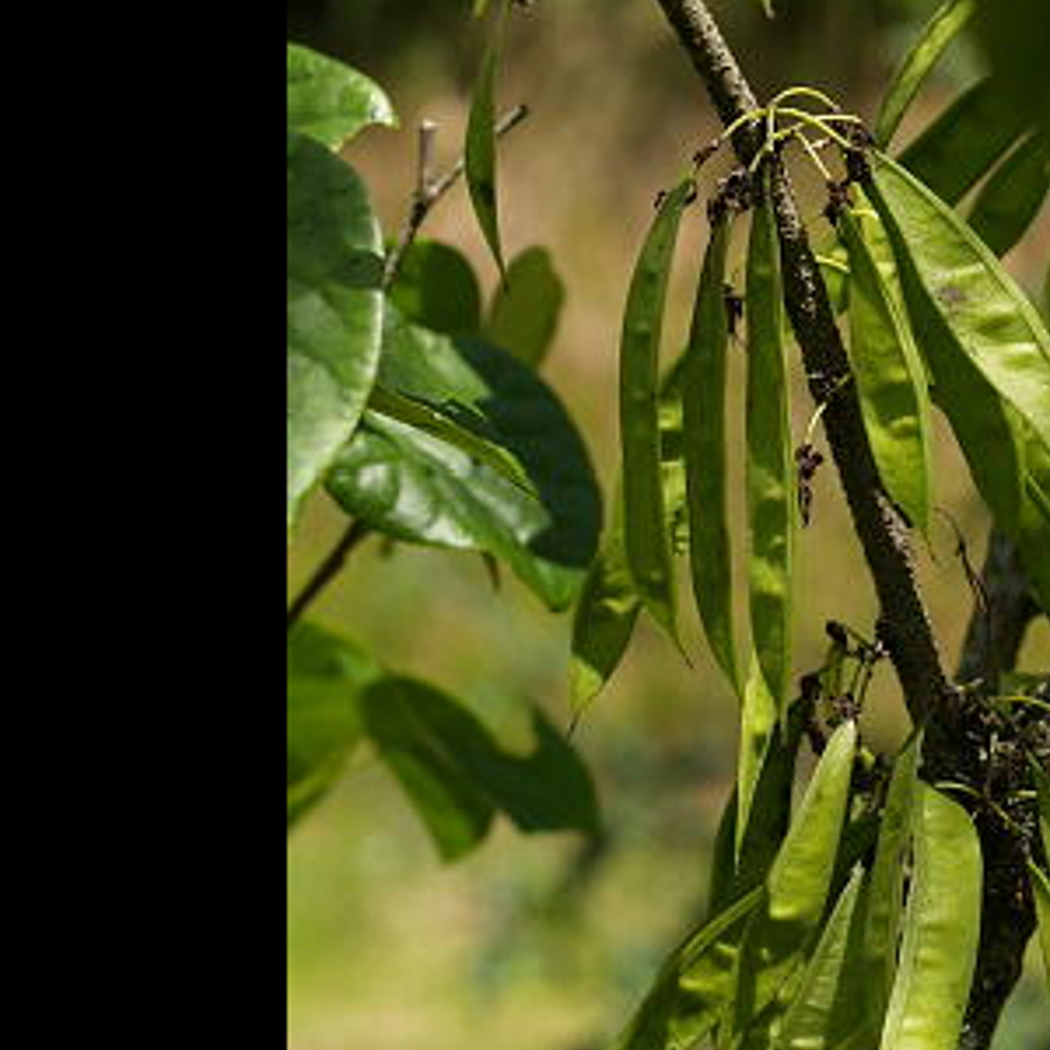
Q: Give me the longest visible dimension of the long flat pod at pixel (x=768, y=460). Reply in plain English.
A: Measured along its longest side, the long flat pod at pixel (x=768, y=460) is about 8.7 centimetres.
